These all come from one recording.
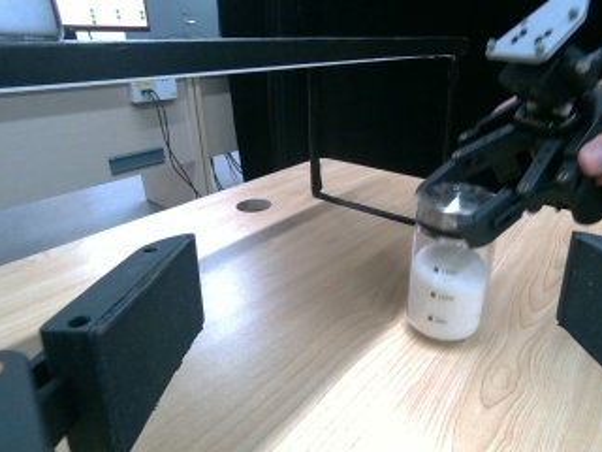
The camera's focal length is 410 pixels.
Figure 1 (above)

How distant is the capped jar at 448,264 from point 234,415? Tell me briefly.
Straight-line distance, point 234,415 to the capped jar at 448,264: 7.9 inches.
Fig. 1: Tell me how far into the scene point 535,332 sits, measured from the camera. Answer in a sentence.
The camera sees point 535,332 at a depth of 14.4 inches.
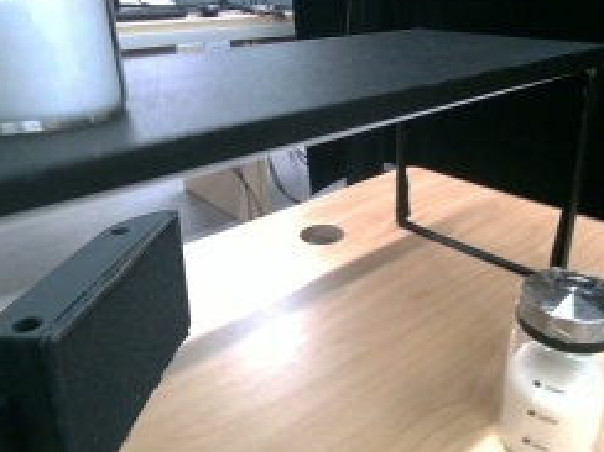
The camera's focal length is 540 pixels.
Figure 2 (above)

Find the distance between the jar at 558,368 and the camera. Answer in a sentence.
The distance from the camera to the jar at 558,368 comes out to 12.3 inches.
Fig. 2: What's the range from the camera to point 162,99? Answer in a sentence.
The distance from the camera to point 162,99 is 9.8 inches.
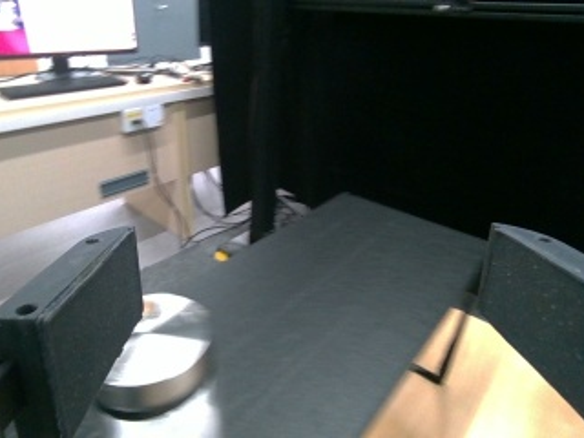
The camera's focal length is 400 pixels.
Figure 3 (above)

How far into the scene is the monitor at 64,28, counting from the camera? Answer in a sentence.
From the lens, the monitor at 64,28 is about 63.4 inches away.
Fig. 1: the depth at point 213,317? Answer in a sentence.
The picture puts point 213,317 at a depth of 16.4 inches.
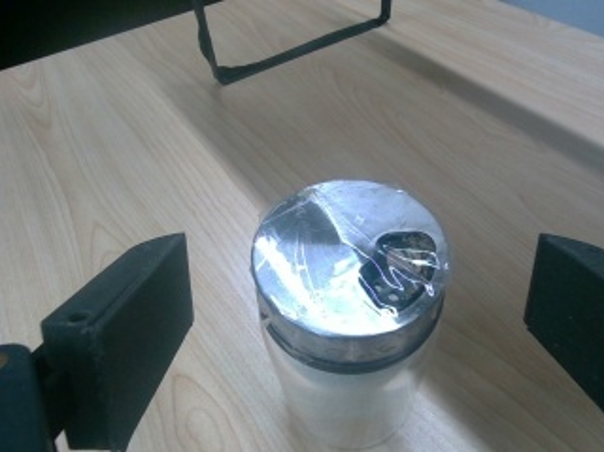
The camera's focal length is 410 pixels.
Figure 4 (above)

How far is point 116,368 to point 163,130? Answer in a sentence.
Measured in 3D, the distance from point 116,368 to point 163,130 is 18.4 inches.
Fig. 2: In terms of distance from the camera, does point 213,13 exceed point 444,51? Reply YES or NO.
YES
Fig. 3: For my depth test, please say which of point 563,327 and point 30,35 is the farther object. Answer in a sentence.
Between point 30,35 and point 563,327, the one that lies farther from the camera is point 30,35.
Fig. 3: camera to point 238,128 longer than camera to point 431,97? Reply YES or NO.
YES
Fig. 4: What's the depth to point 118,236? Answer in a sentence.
Point 118,236 lies at roughly 15.3 inches from the camera.
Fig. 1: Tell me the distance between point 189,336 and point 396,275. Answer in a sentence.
Going straight from point 189,336 to point 396,275 covers 16.0 inches.
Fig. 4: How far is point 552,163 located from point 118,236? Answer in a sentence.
The straight-line distance between point 552,163 and point 118,236 is 16.9 inches.
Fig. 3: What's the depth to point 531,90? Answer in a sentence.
In camera coordinates, point 531,90 has a depth of 43.5 inches.
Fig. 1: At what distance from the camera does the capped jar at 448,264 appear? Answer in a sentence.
Measured from the camera, the capped jar at 448,264 is 12.7 inches away.
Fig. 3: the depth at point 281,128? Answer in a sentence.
The camera sees point 281,128 at a depth of 67.8 inches.
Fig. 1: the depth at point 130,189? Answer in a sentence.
The distance from the camera to point 130,189 is 101.4 inches.
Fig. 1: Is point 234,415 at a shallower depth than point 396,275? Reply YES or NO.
YES
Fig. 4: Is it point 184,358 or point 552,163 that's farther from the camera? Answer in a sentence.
Between point 184,358 and point 552,163, the greater distance from the camera belongs to point 552,163.
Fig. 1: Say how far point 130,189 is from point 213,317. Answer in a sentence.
The Euclidean distance from point 130,189 to point 213,317 measures 93.5 inches.
